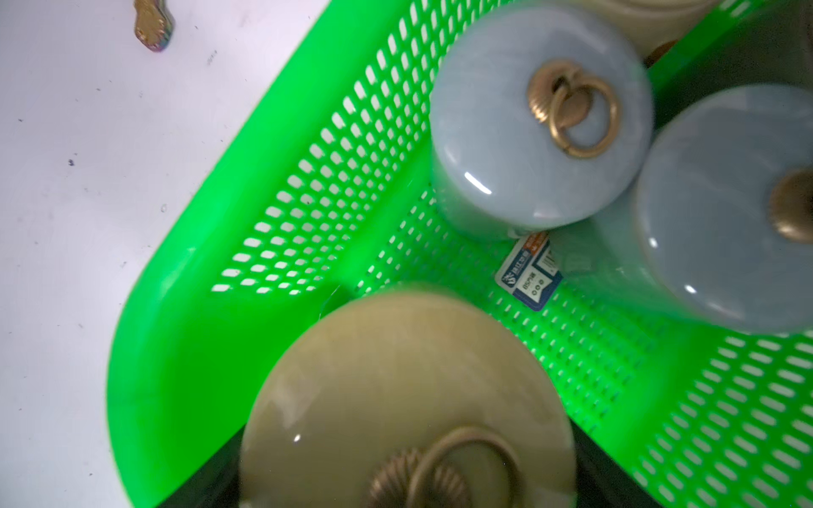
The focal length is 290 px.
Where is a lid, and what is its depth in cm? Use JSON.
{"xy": [726, 157], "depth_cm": 9.1}
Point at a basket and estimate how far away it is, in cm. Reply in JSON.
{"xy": [311, 223], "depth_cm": 14.0}
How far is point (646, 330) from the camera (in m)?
0.176
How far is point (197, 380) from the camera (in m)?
0.117
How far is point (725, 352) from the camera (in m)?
0.155
